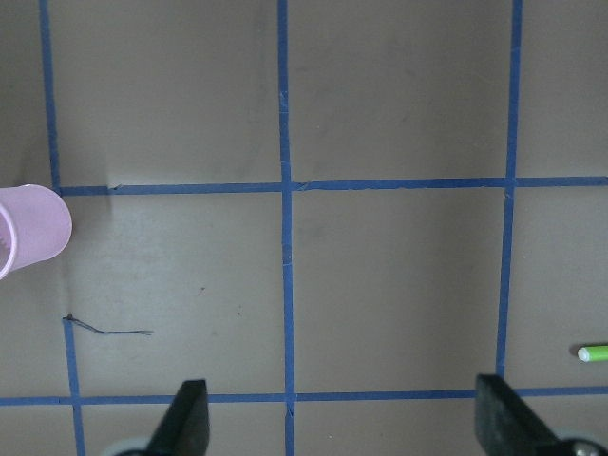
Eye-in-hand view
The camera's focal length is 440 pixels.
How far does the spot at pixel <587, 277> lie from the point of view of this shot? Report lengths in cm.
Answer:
Estimated at 48.6 cm.
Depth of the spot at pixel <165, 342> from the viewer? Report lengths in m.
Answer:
It's roughly 0.495 m from the lens.
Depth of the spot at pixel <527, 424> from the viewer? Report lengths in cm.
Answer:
About 11.4 cm.
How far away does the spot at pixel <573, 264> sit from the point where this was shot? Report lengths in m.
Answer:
It's roughly 0.483 m from the lens.
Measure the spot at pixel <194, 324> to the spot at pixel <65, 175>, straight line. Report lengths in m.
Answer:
Just about 0.212 m.
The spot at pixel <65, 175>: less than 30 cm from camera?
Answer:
no
